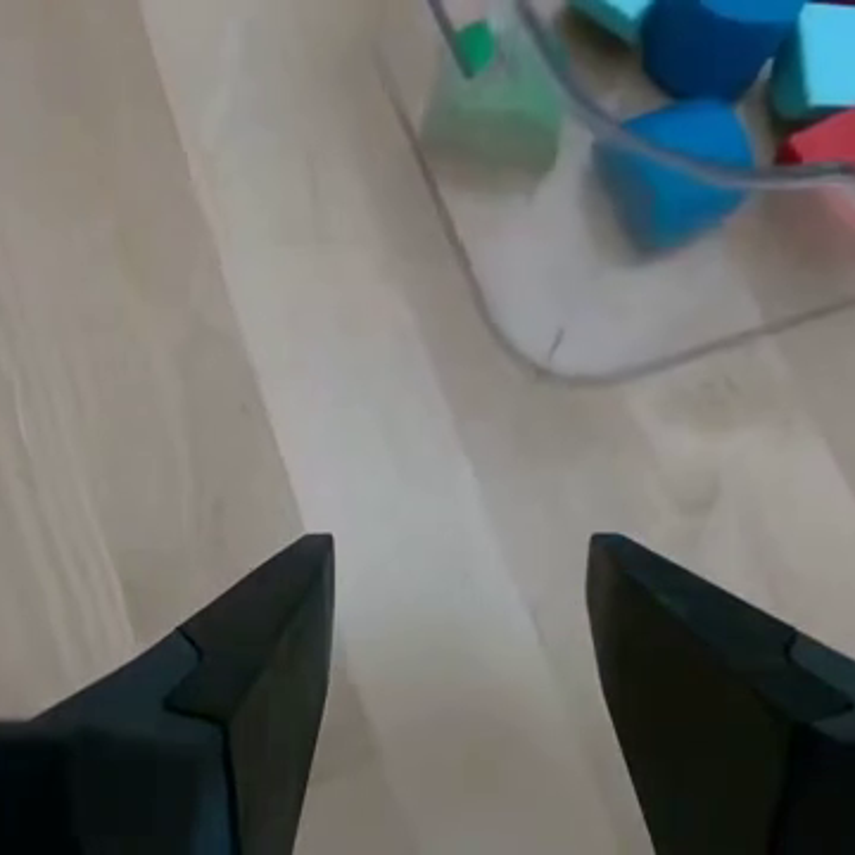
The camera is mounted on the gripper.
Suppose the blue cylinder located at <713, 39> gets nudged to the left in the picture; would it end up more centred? Yes
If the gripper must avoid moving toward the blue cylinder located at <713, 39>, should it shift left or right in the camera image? Left
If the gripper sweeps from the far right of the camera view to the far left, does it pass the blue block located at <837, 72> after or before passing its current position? Before
